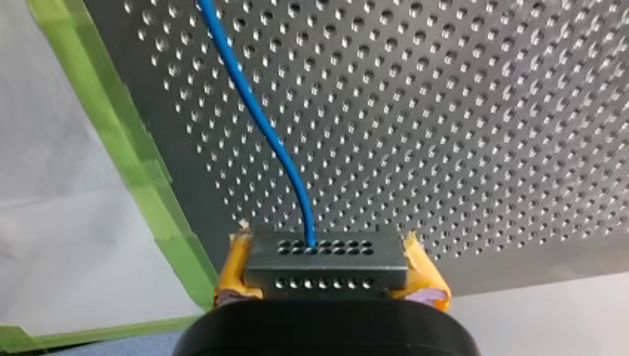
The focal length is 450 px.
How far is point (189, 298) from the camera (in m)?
0.511
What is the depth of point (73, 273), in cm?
49.0
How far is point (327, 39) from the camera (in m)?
0.320
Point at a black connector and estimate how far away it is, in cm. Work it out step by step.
Position in the image: (327, 257)
Endpoints: (247, 261), (405, 261)
Apparent size = 405 − 247 = 158 px
True size ≈ 4.0 cm
Depth = focal length × true size / apparent size = 450 × 4.0 / 158 = 11.4 cm
